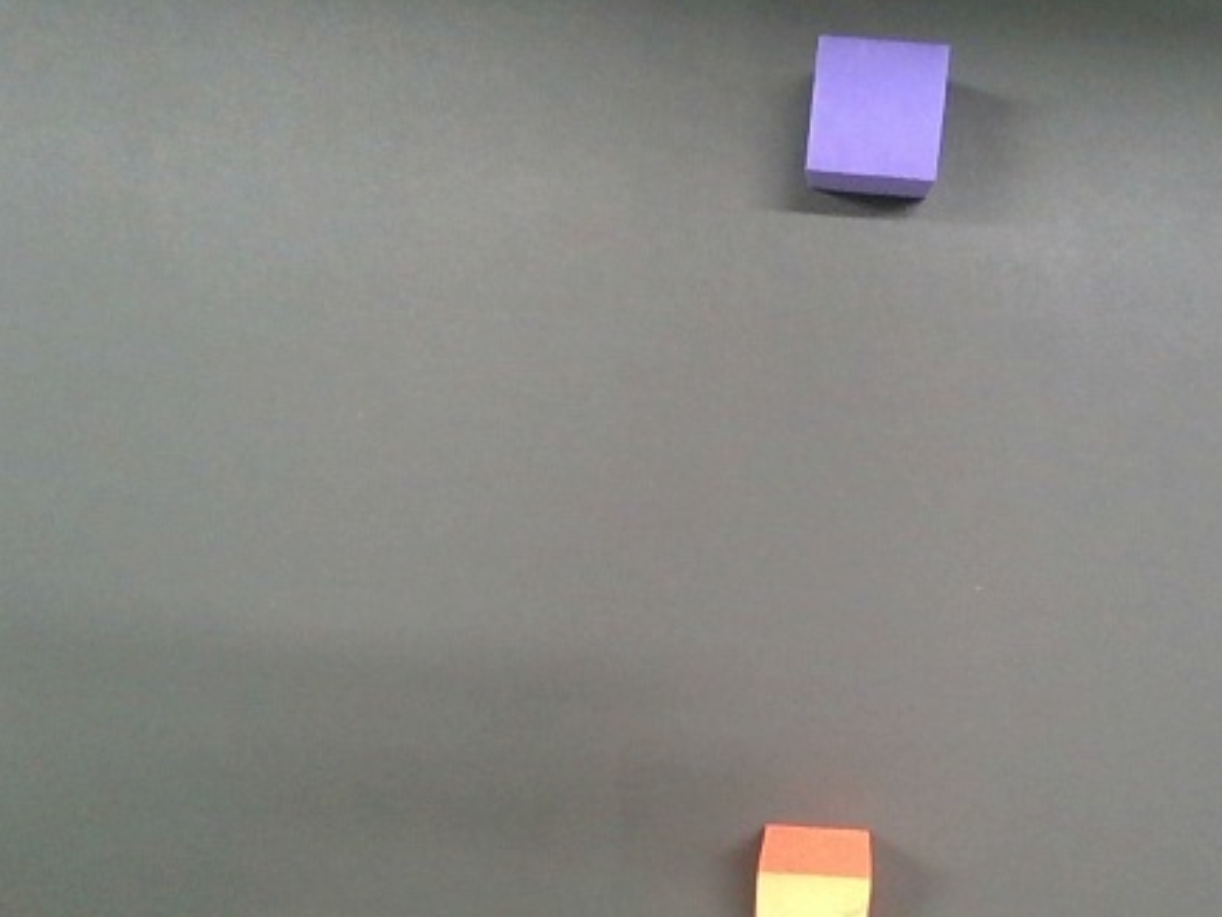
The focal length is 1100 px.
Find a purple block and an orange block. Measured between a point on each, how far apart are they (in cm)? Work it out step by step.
Purple block: at (881, 91), depth ≈ 49.9 cm
Orange block: at (811, 915), depth ≈ 57.9 cm
Offset across the image ≈ 40.3 cm
Depth offset = 57.9 − 49.9 = 8.0 cm
Total distance = √(offset across the image² + depth offset²) = √(40.3² + 8.0²) = 41.1 cm
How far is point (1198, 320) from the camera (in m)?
0.564
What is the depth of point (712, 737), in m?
0.624
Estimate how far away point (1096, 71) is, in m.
0.544
